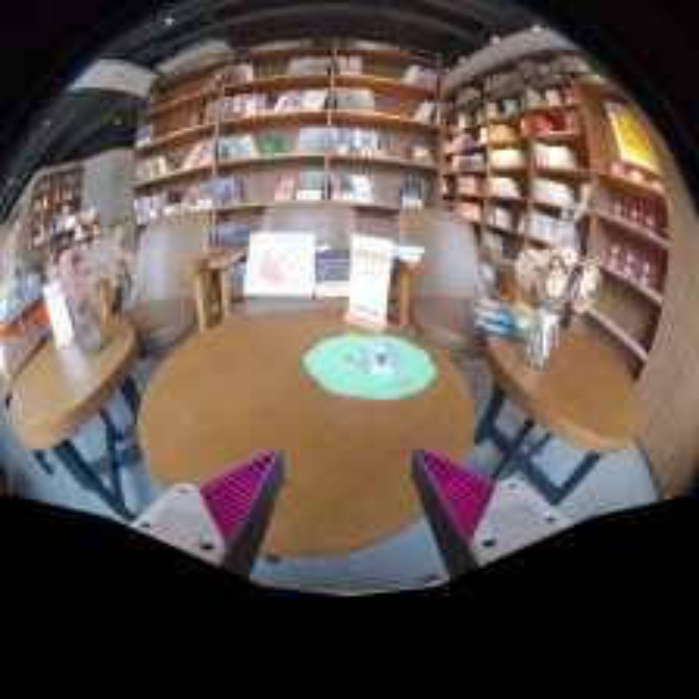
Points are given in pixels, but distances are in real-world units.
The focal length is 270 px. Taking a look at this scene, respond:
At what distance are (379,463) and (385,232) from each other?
228.0cm

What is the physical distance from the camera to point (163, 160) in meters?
1.407

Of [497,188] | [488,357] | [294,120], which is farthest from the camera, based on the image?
[497,188]

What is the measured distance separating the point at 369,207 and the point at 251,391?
84.83 inches

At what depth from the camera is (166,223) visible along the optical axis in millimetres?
1039

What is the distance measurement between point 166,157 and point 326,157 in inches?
59.39

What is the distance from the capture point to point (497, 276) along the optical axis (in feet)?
9.184

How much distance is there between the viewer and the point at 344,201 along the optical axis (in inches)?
72.28

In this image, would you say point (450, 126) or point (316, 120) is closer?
point (316, 120)

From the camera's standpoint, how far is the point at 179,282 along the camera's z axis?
1097 mm

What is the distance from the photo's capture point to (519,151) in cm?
175.8

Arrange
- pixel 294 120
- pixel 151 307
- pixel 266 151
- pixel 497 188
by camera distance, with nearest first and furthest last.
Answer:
pixel 151 307
pixel 294 120
pixel 266 151
pixel 497 188

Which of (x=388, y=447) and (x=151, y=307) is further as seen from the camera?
(x=151, y=307)

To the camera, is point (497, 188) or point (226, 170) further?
point (497, 188)

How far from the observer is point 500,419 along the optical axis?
1.085 meters

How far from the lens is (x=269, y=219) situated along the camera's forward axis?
1.129 metres

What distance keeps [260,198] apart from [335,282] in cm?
147.8

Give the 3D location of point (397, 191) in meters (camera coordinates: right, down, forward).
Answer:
(0.412, -1.345, 2.050)

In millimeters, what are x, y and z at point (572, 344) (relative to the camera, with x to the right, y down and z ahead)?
(743, -12, 681)

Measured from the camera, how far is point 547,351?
0.525 metres

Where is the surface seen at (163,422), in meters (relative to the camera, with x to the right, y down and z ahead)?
(-0.292, 0.117, 0.344)

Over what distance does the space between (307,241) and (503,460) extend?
110.2cm

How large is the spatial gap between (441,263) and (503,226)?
6.592ft
